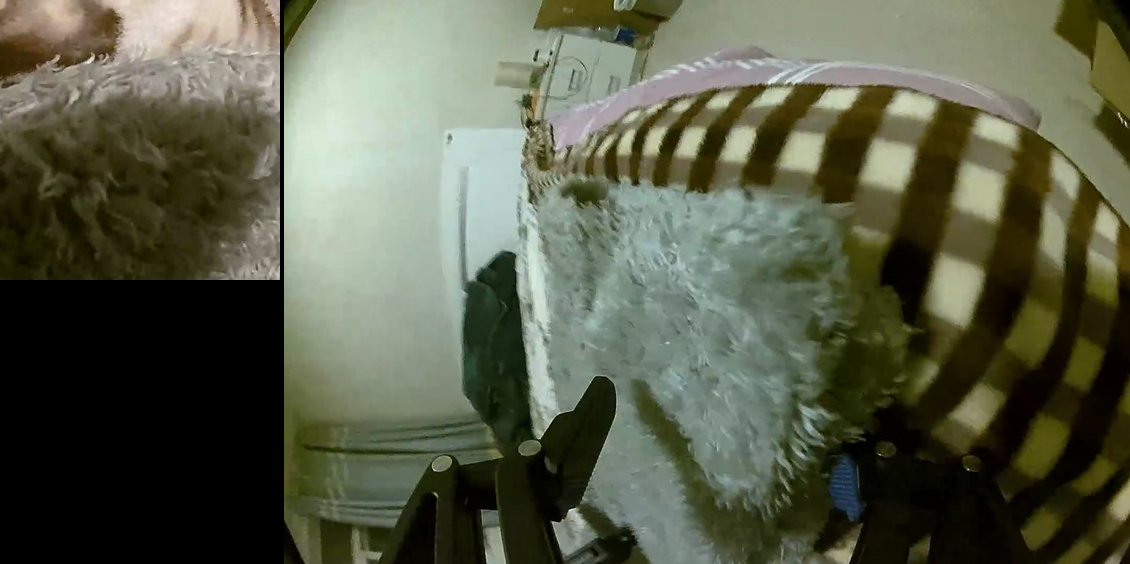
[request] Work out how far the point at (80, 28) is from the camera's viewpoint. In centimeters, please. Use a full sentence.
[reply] By my estimate, the point at (80, 28) is 8.2 cm from the camera.
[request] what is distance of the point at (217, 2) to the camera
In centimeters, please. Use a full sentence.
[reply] The depth of the point at (217, 2) is 9.4 cm.
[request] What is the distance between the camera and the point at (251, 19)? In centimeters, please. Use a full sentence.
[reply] The camera is separated from the point at (251, 19) by 9.8 cm.
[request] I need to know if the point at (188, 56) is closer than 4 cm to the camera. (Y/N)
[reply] N
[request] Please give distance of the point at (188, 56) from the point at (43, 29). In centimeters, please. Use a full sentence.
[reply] The point at (188, 56) and the point at (43, 29) sit about 4.0 cm from each other.
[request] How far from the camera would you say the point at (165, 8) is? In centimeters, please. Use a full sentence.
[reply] The z-distance from the camera to the point at (165, 8) is 8.9 cm.
